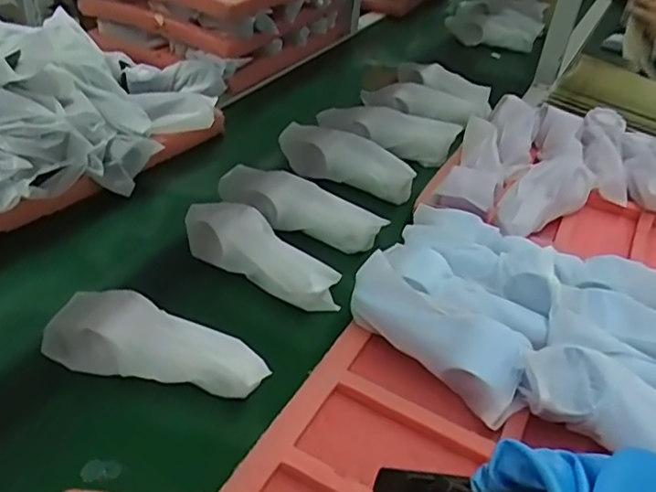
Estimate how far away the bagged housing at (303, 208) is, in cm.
69.6
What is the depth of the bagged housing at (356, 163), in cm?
79.6
